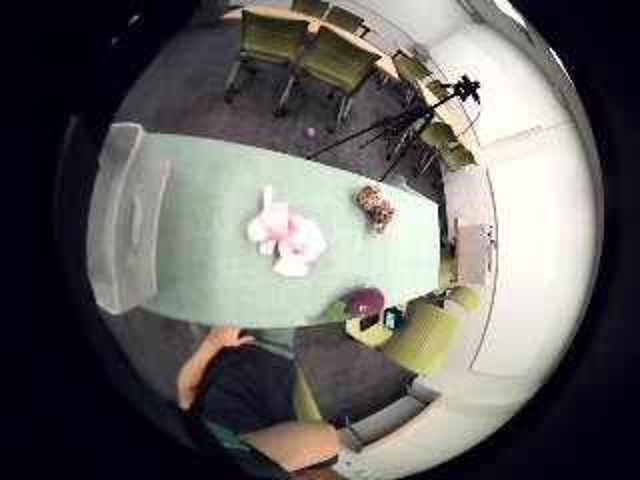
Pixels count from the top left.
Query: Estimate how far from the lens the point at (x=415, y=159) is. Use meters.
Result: It's about 1.82 m away.
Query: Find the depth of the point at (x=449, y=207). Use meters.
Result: Around 1.96 m.
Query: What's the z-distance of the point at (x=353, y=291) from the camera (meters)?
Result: That's 0.41 m.
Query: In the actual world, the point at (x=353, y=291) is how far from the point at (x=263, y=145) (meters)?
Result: roughly 1.19 m
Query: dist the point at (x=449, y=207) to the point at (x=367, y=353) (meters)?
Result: Roughly 2.37 m.
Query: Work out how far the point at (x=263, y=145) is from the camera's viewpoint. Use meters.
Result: The depth is 1.03 m.
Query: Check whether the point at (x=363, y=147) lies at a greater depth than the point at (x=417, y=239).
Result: yes
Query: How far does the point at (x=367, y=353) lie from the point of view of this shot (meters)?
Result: 1.30 m or so.
